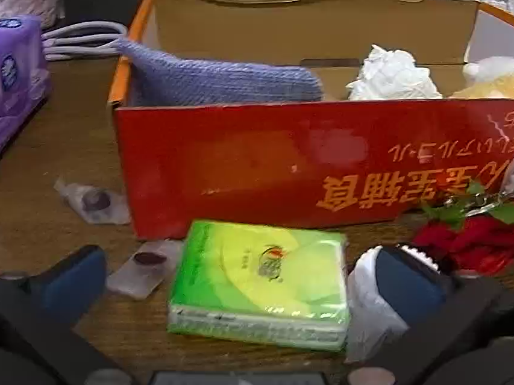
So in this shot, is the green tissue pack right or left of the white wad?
left
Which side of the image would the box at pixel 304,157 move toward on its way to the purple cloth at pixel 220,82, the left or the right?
left
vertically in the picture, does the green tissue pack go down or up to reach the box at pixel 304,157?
up
